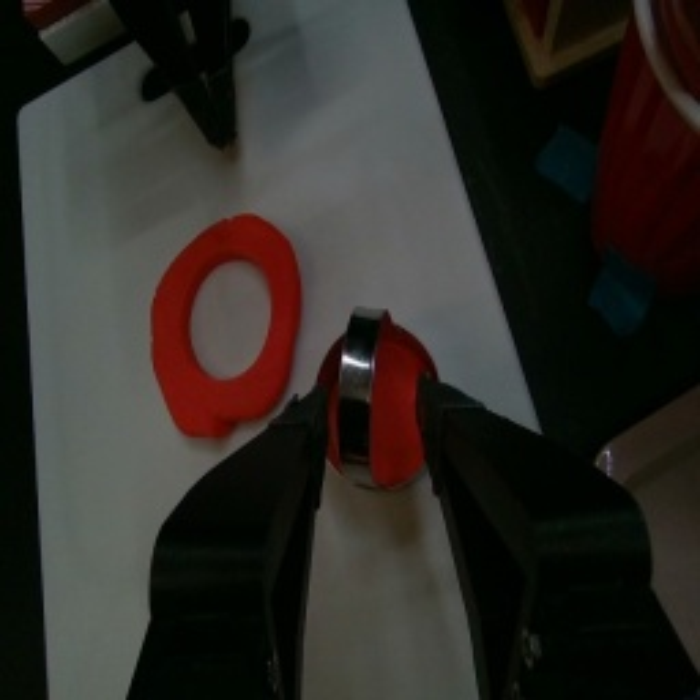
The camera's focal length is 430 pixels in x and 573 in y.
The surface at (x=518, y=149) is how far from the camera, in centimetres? 22.0
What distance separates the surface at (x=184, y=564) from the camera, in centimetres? 7.1
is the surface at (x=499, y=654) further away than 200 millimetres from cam No.
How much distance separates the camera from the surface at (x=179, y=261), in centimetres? 23.9
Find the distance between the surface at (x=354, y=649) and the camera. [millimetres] 185
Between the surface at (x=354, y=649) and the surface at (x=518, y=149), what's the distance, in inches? 7.8
